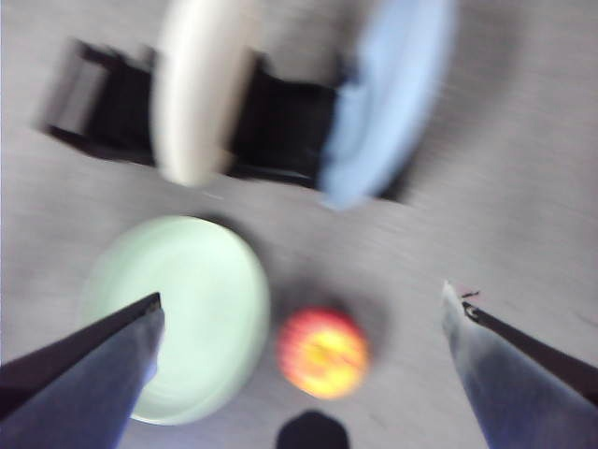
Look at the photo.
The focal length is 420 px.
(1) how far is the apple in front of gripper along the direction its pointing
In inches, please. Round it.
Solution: approximately 6 inches
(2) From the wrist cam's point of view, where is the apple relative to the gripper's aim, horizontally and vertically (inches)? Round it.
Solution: 1 inch to the right; 5 inches down
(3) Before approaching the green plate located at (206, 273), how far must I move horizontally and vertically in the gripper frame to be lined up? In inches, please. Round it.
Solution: 4 inches left and 5 inches down
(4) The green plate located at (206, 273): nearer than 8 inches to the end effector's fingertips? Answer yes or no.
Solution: no
